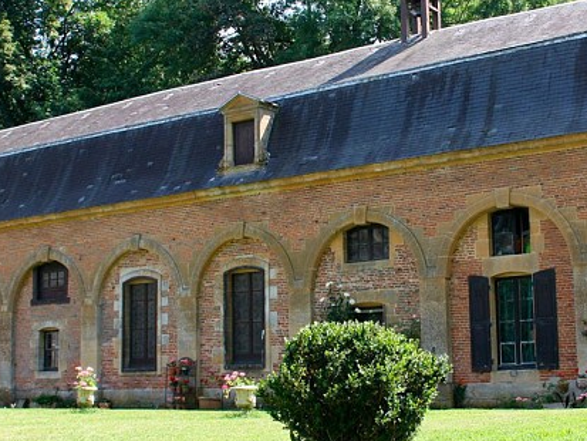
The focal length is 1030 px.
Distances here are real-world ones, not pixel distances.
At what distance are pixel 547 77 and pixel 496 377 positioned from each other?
18.7 ft

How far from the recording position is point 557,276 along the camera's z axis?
18114 millimetres

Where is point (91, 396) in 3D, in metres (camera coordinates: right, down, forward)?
(-4.32, 3.77, 22.60)

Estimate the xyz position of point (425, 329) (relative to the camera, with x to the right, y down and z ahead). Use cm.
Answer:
(250, 206, 1936)

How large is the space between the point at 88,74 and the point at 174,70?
5930 millimetres

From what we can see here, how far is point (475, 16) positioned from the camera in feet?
119

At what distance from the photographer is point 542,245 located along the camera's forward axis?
18.4 meters

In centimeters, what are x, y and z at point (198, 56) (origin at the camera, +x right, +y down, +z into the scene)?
(-348, -603, 3813)

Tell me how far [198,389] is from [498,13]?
61.3 ft

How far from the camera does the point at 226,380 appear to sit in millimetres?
19383

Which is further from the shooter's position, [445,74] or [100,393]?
[100,393]

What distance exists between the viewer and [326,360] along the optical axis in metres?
6.93

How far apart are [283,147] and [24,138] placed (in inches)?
421

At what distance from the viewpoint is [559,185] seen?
59.4ft

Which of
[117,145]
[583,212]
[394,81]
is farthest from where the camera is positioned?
[117,145]

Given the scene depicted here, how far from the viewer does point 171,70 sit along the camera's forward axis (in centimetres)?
3876

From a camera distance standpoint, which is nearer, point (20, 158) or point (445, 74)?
point (445, 74)

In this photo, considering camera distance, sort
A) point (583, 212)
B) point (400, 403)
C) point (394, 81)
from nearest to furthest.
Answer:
1. point (400, 403)
2. point (583, 212)
3. point (394, 81)

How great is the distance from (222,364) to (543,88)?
29.7ft

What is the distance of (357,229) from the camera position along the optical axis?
68.3ft

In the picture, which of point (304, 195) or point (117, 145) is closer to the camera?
point (304, 195)

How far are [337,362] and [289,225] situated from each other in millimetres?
14723

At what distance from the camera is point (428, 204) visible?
64.1ft
